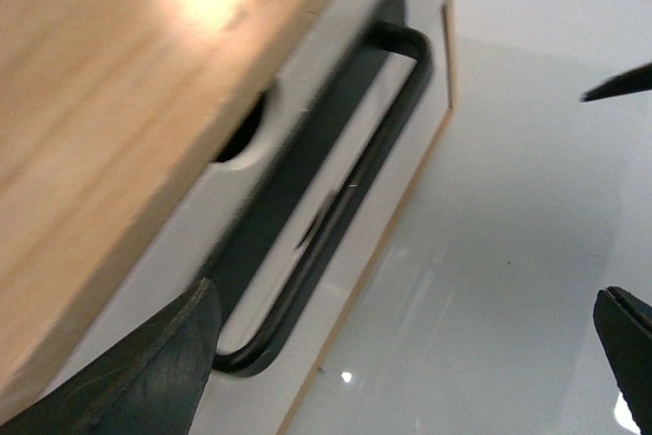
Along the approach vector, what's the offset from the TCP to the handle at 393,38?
About 5.7 in.
